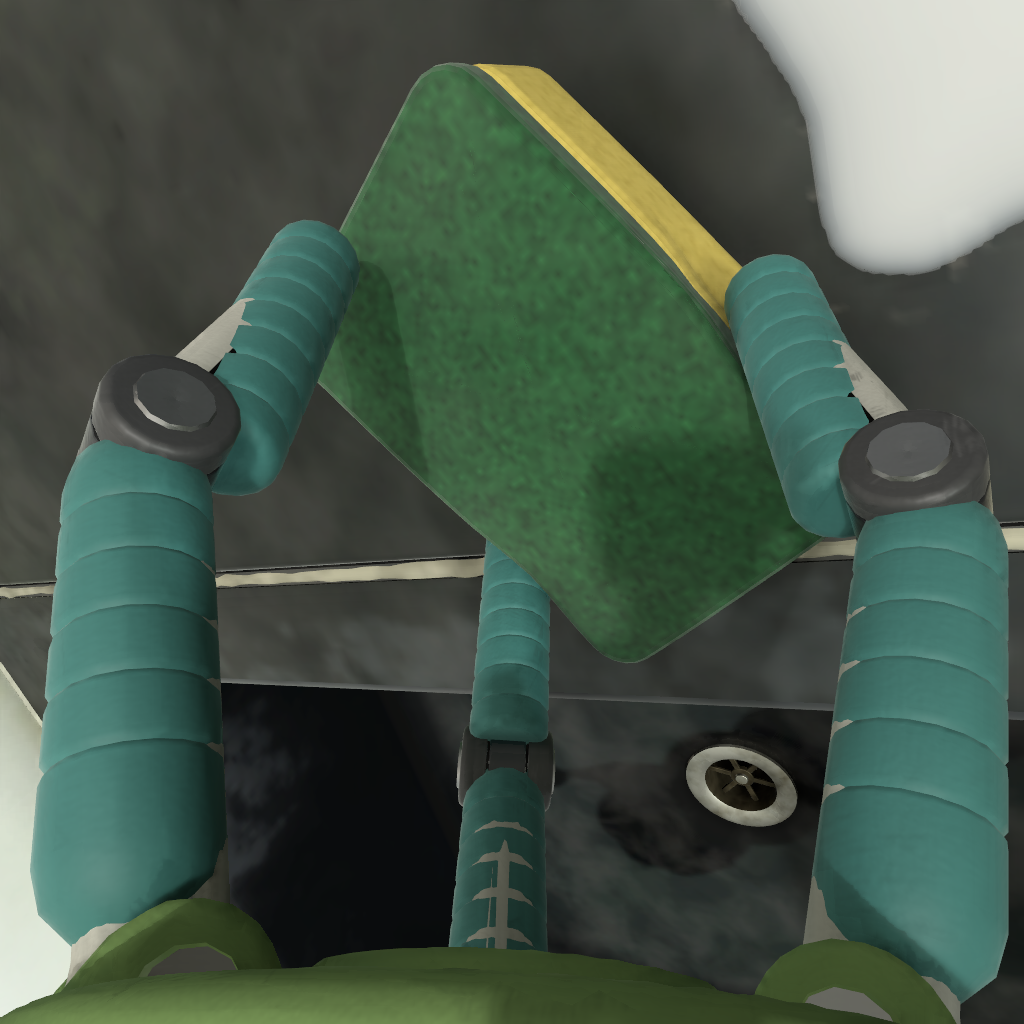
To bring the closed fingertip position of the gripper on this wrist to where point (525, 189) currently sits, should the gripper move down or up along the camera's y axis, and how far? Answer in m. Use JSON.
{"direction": "up", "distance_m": 0.032}

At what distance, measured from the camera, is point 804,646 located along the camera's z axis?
0.187 metres

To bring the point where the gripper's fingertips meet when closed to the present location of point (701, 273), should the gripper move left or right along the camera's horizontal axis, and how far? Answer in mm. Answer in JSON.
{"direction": "right", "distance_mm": 28}

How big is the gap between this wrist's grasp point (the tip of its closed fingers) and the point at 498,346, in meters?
0.013

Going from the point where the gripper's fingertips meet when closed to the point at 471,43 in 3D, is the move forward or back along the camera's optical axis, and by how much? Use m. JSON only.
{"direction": "forward", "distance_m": 0.022}

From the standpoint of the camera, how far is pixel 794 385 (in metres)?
0.094

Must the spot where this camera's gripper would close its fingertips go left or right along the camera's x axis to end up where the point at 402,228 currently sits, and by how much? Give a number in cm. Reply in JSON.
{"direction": "left", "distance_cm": 2.2}

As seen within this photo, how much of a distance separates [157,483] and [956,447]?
0.258ft

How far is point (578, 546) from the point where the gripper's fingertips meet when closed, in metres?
0.027

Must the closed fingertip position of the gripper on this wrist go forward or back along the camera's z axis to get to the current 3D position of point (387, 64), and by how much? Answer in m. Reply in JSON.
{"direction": "forward", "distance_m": 0.031}

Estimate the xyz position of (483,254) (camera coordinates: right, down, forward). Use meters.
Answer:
(-0.005, -0.042, 0.123)

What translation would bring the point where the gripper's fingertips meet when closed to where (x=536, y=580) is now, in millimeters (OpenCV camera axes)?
(1, 30, 19)

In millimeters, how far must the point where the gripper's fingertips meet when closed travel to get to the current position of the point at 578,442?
10

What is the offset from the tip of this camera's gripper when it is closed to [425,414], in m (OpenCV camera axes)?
(-0.020, -0.001, 0.013)

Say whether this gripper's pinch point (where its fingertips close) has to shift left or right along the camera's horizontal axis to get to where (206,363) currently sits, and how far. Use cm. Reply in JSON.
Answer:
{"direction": "left", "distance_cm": 3.8}

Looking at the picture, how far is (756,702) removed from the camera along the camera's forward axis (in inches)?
7.94

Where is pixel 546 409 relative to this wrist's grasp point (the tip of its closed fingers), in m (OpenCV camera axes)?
(0.003, -0.001, 0.002)

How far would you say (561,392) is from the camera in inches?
5.02

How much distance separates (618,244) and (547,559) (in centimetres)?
5.9

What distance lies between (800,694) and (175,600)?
169 millimetres
